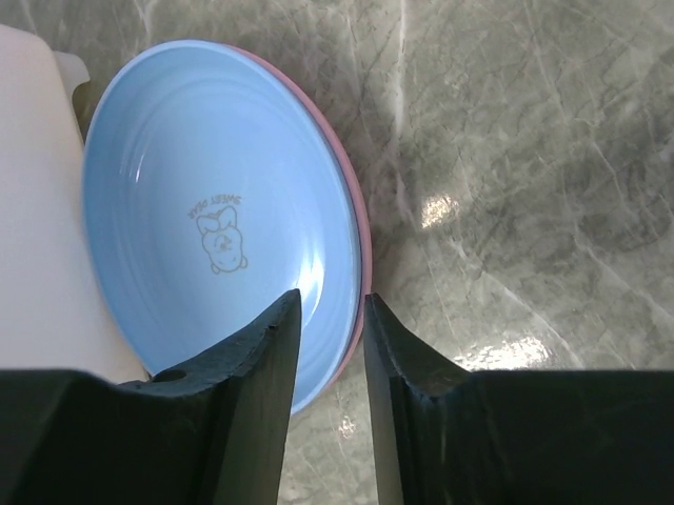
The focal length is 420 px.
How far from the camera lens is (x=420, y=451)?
5.3 cm

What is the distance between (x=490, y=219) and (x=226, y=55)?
13.8cm

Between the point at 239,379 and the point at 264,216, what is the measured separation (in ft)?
0.527

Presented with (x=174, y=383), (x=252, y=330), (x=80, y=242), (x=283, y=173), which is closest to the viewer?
(x=174, y=383)

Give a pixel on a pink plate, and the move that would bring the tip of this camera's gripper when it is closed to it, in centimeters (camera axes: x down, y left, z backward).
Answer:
(359, 216), offset (-3.3, -1.1, -3.1)

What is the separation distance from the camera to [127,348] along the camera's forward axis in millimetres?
301

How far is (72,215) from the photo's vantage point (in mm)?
273

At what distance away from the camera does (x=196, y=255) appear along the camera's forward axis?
25.8cm

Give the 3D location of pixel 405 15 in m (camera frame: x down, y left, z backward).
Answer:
(-0.100, -0.025, -0.174)

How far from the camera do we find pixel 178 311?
0.894 feet

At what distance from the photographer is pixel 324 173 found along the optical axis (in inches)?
7.68

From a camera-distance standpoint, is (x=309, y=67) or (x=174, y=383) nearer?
(x=174, y=383)

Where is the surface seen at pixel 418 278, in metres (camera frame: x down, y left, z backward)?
(0.013, -0.034, -0.195)

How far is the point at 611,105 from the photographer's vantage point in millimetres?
144

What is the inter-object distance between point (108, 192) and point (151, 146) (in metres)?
0.046

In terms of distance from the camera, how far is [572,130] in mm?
151

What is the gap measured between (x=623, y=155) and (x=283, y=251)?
0.520ft

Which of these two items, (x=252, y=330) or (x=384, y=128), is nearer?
(x=252, y=330)
